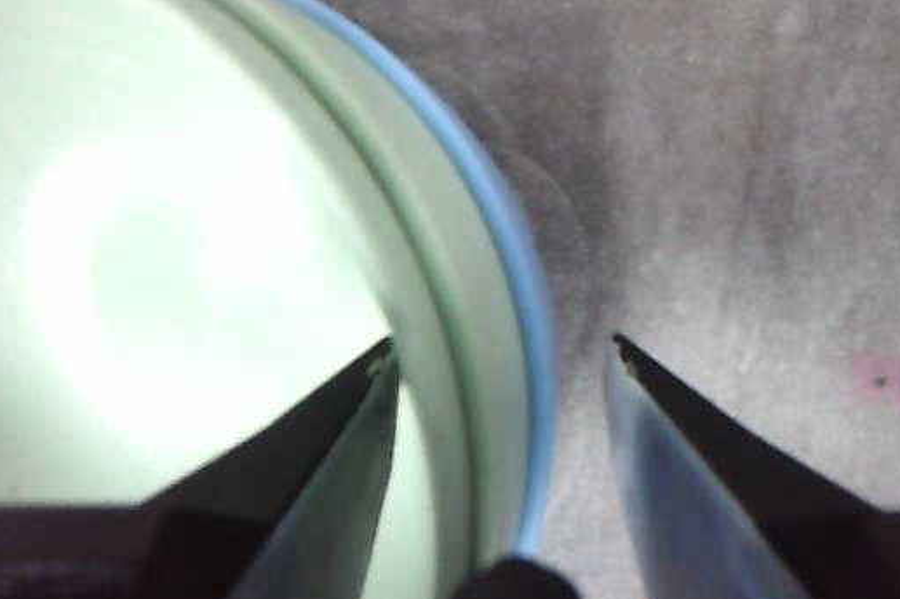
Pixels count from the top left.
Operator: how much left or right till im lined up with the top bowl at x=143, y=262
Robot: Something like 0.076 m left.
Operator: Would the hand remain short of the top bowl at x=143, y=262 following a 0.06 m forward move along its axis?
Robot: no
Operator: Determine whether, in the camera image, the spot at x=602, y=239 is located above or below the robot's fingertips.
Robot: In the camera image, the spot at x=602, y=239 is above the robot's fingertips.
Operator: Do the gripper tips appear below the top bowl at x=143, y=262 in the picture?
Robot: Yes.
